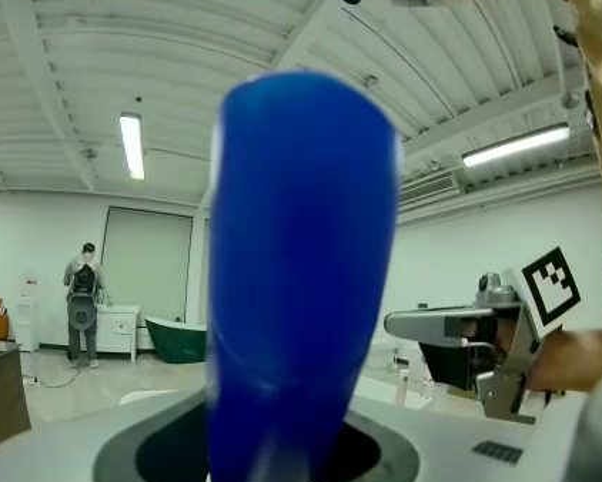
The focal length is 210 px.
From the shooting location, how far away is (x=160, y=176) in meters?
2.848

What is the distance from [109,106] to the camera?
1478 millimetres

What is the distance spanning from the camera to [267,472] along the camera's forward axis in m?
0.054

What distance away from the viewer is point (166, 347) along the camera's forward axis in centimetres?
238.2

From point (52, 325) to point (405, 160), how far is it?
17.956 ft

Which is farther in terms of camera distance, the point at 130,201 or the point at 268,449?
the point at 130,201

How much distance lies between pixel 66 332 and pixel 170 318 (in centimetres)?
181.3

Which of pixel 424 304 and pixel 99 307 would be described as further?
pixel 424 304

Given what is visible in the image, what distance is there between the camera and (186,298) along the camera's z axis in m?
3.305

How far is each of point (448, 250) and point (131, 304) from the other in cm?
522.2

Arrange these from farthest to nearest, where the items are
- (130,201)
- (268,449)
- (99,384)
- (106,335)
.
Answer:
1. (130,201)
2. (106,335)
3. (99,384)
4. (268,449)

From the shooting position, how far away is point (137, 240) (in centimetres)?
303.2

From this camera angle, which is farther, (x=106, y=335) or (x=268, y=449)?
(x=106, y=335)

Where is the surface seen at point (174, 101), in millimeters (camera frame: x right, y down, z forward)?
(-1105, -1392, 1710)

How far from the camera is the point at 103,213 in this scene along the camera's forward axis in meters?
2.721

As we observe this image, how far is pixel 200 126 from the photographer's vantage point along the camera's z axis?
2093mm

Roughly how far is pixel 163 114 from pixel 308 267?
8.477ft

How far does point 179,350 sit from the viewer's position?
96.54 inches

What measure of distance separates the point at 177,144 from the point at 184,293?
2448 mm

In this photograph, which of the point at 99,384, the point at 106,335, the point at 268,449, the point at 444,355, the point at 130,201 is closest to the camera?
the point at 268,449

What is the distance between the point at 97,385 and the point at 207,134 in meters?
3.063

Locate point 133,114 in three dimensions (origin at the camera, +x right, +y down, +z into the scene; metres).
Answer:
(-1.334, -1.167, 1.412)

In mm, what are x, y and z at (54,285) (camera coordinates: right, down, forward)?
(-3793, 517, 1962)
